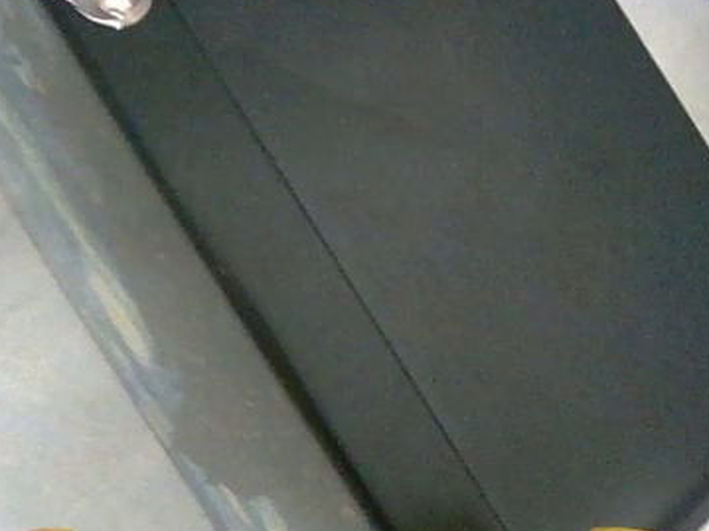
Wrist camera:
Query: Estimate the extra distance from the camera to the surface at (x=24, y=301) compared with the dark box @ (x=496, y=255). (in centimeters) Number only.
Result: 14.4
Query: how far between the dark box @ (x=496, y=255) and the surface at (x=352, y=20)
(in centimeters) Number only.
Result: 3.9
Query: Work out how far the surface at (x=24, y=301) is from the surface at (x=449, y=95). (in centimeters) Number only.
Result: 19.1
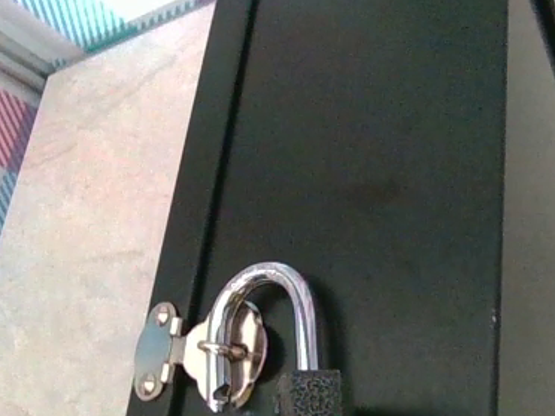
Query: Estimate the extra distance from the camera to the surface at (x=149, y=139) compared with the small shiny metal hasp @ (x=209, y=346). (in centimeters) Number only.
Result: 38.2
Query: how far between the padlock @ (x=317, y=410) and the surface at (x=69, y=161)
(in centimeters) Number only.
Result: 53.5
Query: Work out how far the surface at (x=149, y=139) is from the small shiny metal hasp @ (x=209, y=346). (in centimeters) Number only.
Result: 40.2
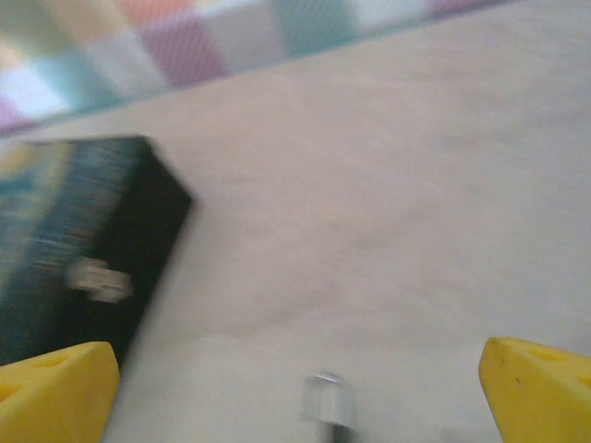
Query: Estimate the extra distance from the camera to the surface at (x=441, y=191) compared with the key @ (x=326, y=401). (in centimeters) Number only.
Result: 5.5
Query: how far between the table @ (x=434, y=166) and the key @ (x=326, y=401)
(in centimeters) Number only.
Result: 19.8
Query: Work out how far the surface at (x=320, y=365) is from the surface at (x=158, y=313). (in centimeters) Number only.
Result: 14.5
